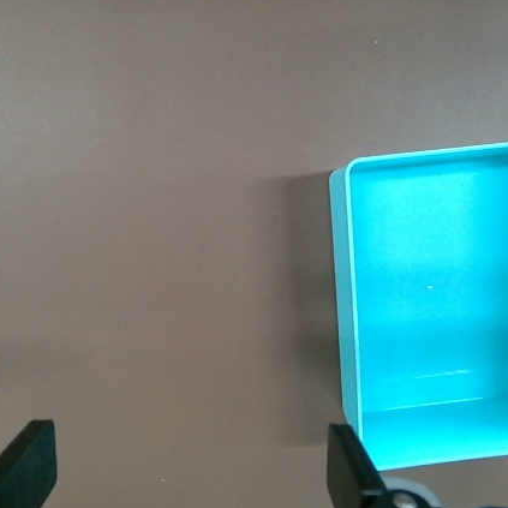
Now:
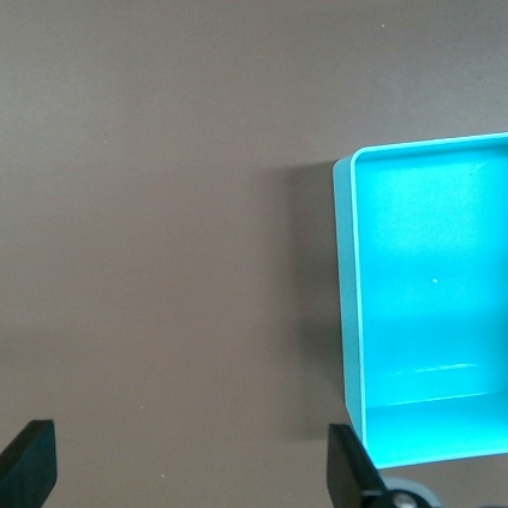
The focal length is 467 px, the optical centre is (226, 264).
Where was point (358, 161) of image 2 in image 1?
[352, 171]
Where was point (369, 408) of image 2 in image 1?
[366, 413]
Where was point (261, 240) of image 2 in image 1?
[259, 248]
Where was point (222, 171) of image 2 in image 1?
[222, 181]
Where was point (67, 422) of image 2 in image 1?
[69, 425]
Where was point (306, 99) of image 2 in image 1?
[303, 112]
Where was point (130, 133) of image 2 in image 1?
[133, 145]
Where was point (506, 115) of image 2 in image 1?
[496, 128]
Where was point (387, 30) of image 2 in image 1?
[380, 46]
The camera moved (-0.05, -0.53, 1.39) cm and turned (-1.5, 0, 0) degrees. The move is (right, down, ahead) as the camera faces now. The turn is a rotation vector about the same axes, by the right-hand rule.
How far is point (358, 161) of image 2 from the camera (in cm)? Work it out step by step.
In image 1: (352, 171)
Lens distortion: small
With the camera's turn undone = (352, 171) rotated by (1.5, 0, 0) degrees = (353, 158)
Shift in x = 353 - 358 = -5 px, too small to triangulate
Estimated depth ≈ 50.4 cm
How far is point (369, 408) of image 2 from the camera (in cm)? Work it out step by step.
In image 1: (366, 413)
Lens distortion: small
With the camera's turn undone = (366, 413) rotated by (1.5, 0, 0) degrees = (365, 400)
Shift in y = 400 - 408 = -8 px, too small to triangulate
Estimated depth ≈ 56.4 cm
